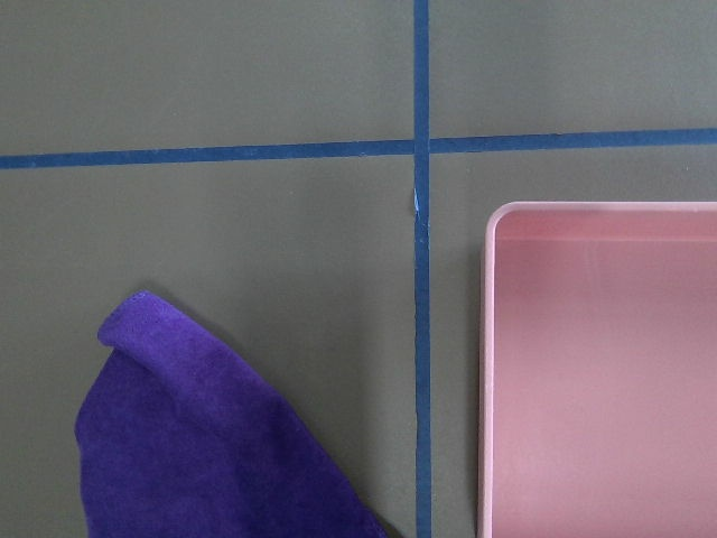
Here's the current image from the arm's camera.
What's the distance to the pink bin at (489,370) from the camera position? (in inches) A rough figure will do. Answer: 10 inches
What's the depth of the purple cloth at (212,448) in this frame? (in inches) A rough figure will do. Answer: 14 inches
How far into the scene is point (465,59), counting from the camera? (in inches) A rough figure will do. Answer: 14 inches
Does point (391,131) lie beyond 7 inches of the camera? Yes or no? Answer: yes
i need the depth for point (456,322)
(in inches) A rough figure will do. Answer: 14 inches
